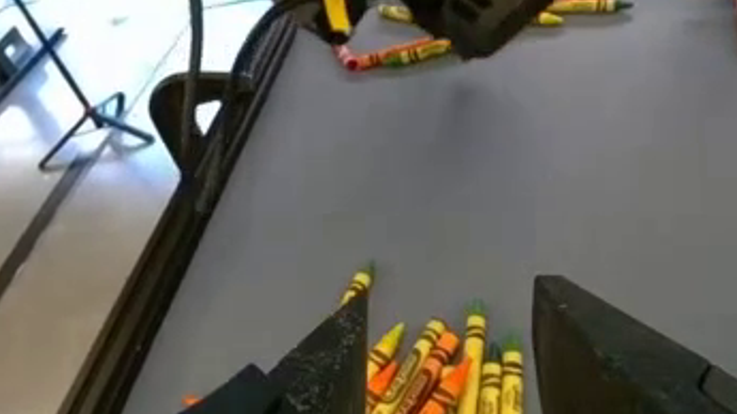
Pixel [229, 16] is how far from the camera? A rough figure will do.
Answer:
roughly 266 cm
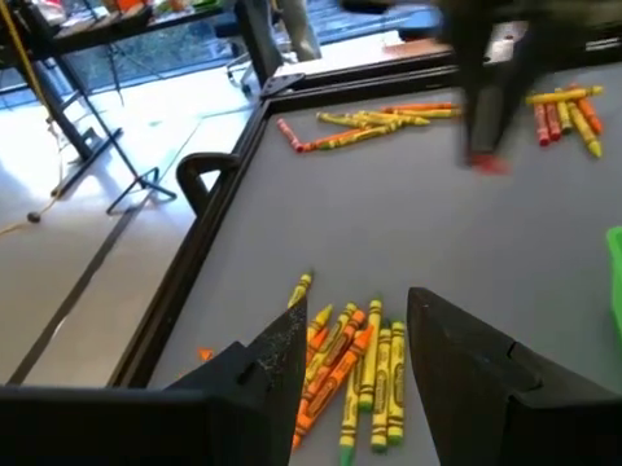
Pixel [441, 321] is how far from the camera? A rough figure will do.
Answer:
roughly 8 cm
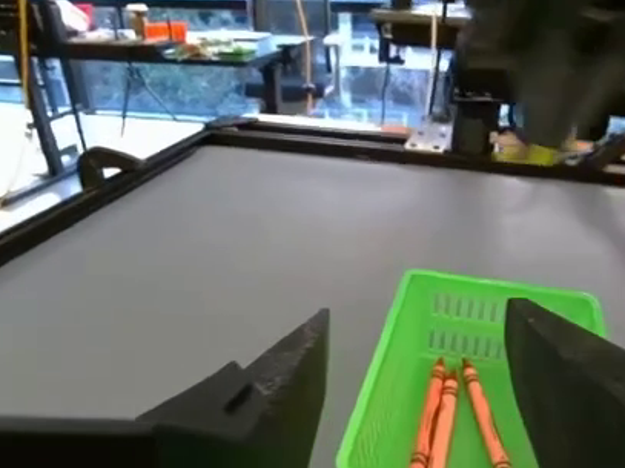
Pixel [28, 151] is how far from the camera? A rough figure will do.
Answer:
roughly 328 cm
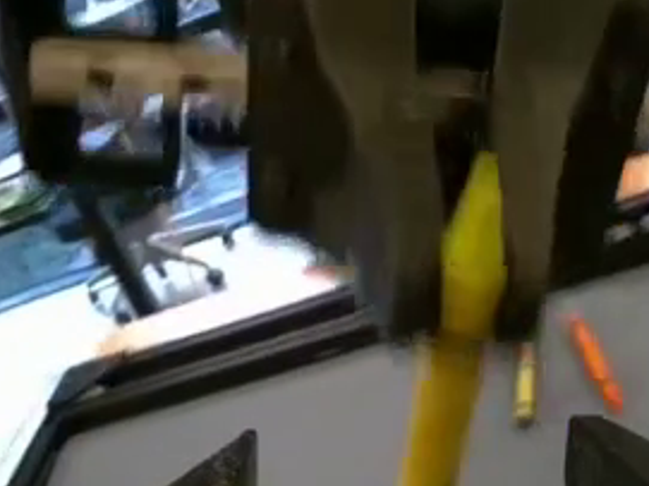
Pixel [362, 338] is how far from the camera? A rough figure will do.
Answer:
roughly 56 cm
